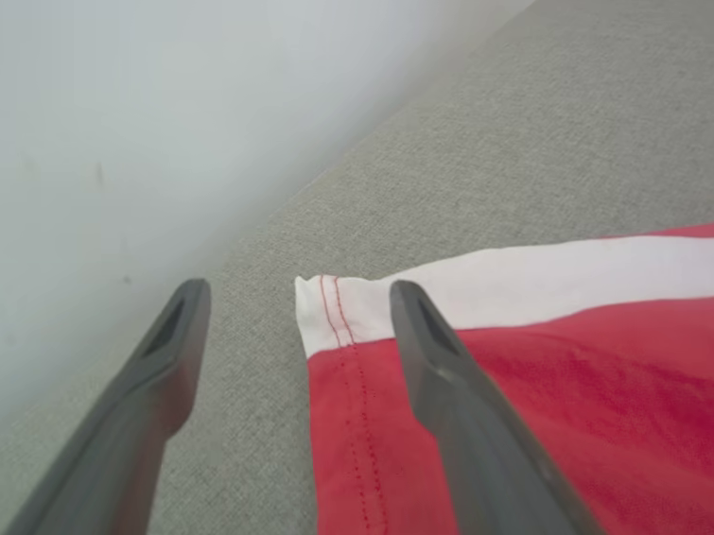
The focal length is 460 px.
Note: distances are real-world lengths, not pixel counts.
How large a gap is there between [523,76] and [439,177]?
13.8 centimetres

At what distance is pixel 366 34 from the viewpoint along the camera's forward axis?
47.2 cm

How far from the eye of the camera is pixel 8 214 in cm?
27.1

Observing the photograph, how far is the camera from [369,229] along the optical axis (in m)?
0.257

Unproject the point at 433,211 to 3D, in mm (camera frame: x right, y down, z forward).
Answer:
(41, -31, 260)

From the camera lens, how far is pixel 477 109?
333mm

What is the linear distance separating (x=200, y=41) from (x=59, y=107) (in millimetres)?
117

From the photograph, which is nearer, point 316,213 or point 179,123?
point 316,213

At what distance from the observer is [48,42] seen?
10.00 inches

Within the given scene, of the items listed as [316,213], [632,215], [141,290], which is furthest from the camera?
[141,290]

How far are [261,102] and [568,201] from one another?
269 millimetres

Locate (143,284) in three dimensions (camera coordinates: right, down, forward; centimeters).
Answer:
(-18.6, 1.4, 37.7)

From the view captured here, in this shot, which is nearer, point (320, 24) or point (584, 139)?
point (584, 139)

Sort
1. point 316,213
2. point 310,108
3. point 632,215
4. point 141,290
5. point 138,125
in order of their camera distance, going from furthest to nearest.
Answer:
point 310,108 → point 141,290 → point 138,125 → point 316,213 → point 632,215

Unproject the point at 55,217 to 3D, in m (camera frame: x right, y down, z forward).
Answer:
(-0.213, -0.036, 0.296)

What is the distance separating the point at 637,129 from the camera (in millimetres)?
294

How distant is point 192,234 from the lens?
399 millimetres

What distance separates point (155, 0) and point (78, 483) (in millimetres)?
336

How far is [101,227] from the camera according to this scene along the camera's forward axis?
327 mm

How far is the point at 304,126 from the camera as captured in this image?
456mm

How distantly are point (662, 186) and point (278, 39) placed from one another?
0.302 m

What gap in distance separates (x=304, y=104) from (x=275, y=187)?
0.276 feet

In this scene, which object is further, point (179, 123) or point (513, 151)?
point (179, 123)
